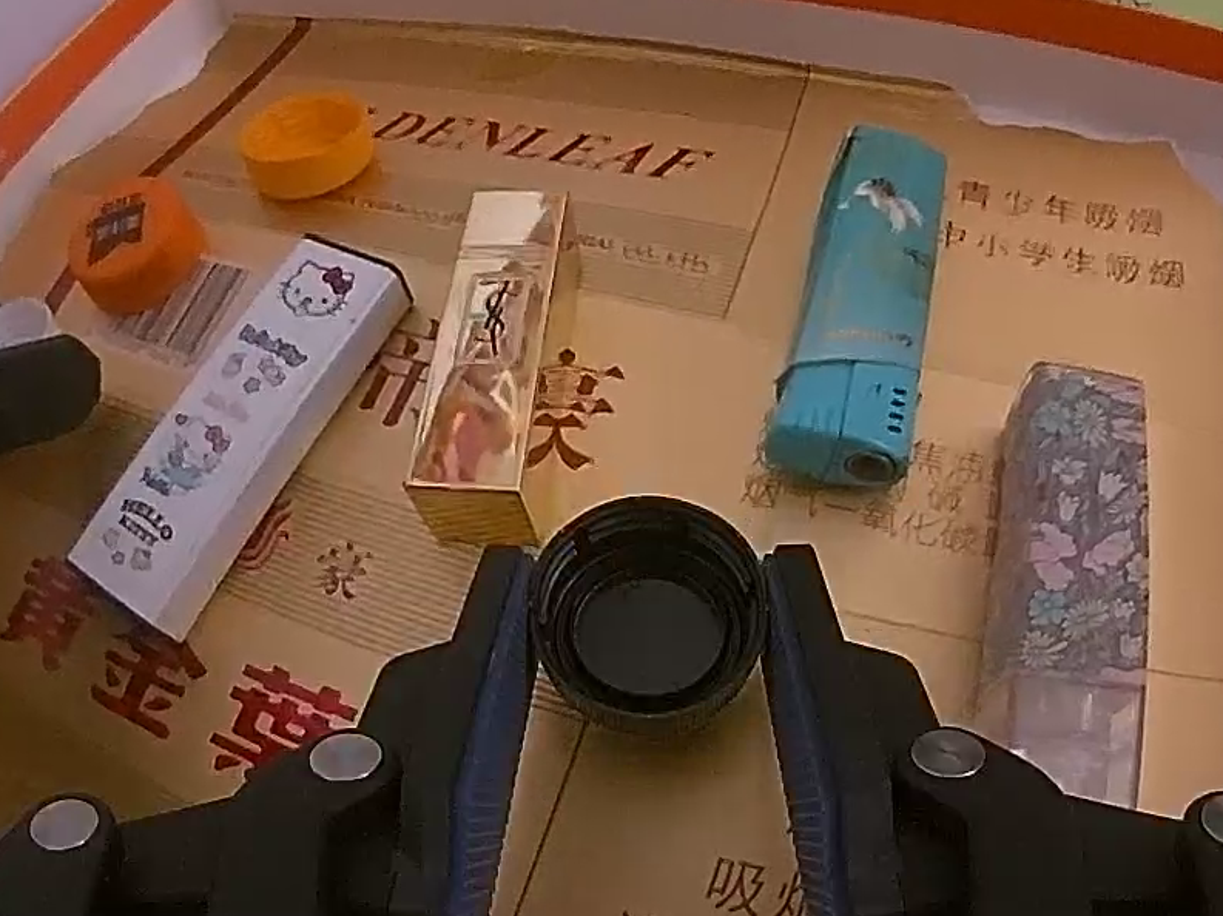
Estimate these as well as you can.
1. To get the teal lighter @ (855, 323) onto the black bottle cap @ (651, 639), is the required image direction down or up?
Down.
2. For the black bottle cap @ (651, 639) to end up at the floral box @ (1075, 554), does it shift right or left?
Right.
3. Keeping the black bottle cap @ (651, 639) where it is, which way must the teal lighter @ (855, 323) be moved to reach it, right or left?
Left.
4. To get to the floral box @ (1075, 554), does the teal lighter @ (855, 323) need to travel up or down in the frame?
Down.
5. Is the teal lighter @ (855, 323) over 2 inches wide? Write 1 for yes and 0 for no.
0
